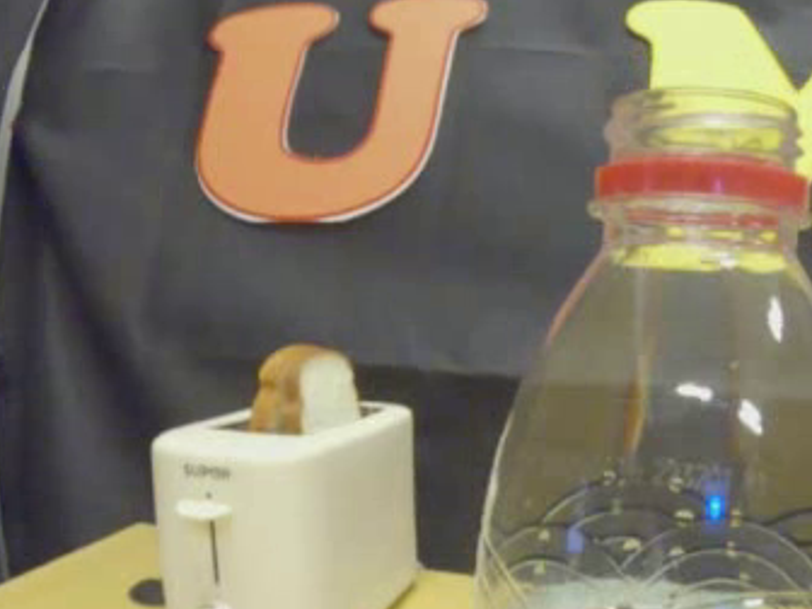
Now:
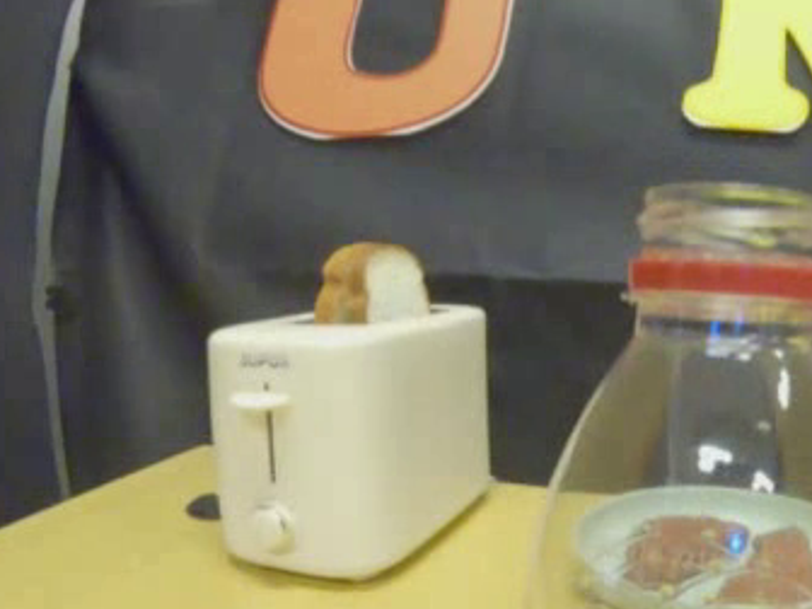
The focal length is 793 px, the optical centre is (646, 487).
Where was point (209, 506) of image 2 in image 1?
[151, 593]
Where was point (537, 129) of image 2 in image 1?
[466, 219]
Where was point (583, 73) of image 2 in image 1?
[511, 163]
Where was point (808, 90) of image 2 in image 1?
hidden
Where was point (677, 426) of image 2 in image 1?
moved
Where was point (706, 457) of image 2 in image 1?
moved
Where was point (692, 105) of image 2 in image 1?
hidden
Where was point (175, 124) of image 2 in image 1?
[114, 196]
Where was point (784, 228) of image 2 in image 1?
moved
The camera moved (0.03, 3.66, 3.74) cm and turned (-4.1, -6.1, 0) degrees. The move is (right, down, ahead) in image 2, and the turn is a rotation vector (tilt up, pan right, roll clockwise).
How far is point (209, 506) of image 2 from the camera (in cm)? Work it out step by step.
Match in image 1: (151, 593)
Lens distortion: too large to triangulate
Estimated depth ≈ 54.0 cm
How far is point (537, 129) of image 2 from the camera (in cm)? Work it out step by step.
Match in image 1: (466, 219)
Lens distortion: too large to triangulate
Estimated depth ≈ 64.3 cm
